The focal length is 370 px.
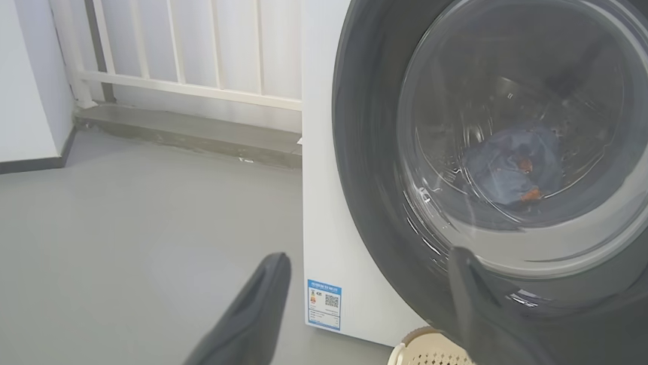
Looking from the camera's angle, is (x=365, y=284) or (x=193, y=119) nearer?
(x=365, y=284)

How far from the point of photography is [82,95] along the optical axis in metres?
1.754

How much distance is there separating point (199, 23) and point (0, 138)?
0.796 m

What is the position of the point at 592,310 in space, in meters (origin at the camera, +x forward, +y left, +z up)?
(0.426, -0.362, -0.171)

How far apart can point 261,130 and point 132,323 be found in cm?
94.7

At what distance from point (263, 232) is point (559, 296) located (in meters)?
0.802

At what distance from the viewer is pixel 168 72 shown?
1.608 metres

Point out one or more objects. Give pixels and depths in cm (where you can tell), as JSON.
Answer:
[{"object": "white railing", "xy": [213, 13], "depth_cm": 140.1}, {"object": "clothes", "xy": [510, 168]}, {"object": "blue label", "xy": [324, 304], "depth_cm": 67.5}]

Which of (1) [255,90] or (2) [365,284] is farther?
(1) [255,90]

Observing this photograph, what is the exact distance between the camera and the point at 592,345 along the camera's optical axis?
1.374ft

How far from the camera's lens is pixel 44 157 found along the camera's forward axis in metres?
1.478

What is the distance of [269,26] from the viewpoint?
53.42 inches

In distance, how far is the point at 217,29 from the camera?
1.434m

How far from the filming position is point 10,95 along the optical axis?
4.533 ft

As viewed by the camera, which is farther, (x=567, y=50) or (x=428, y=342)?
(x=428, y=342)

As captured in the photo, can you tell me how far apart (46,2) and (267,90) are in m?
0.868

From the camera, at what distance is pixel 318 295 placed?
0.674 m

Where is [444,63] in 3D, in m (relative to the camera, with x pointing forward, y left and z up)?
(0.467, -0.156, 0.152)
